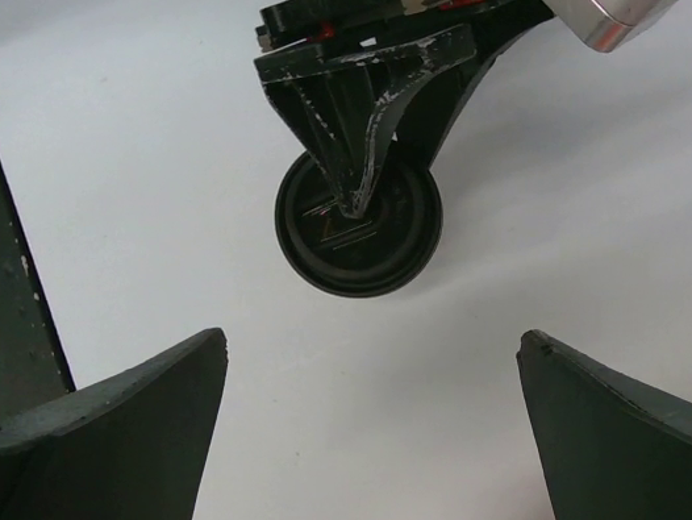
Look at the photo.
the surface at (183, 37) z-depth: 40.4 cm
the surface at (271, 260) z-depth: 37.5 cm
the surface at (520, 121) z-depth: 36.5 cm
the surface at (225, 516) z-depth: 35.6 cm
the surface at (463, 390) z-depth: 34.7 cm
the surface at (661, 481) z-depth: 7.2 cm
